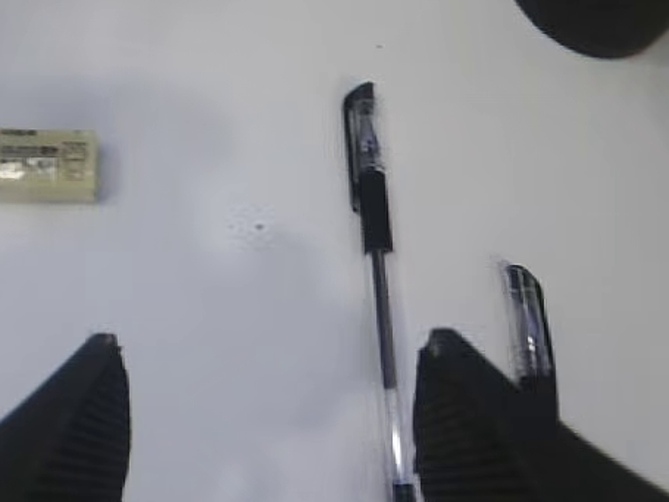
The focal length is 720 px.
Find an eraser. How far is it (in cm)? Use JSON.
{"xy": [46, 164], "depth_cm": 23.2}
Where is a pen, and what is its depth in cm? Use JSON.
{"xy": [377, 258], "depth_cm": 25.3}
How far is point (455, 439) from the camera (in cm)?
9.9
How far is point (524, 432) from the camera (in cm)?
8.5
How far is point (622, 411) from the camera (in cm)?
25.6
